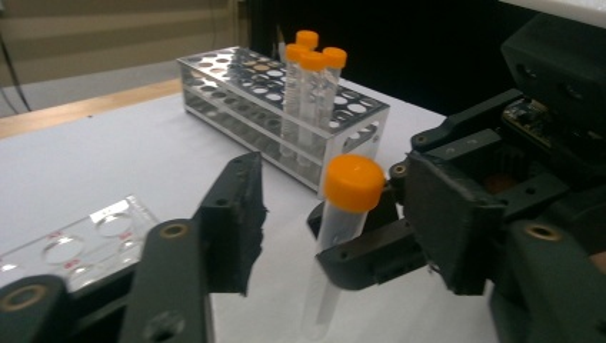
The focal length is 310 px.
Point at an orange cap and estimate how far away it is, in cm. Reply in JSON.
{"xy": [355, 182], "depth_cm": 11.5}
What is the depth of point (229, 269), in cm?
8.0
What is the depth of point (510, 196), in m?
0.111
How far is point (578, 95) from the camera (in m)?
0.111
